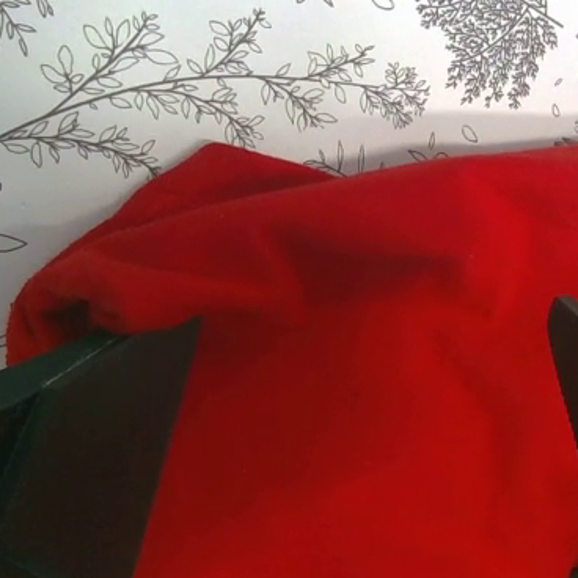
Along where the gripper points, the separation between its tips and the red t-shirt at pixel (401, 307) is 1.9 centimeters.
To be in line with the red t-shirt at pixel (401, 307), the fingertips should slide 1.0 centimeters to the right.
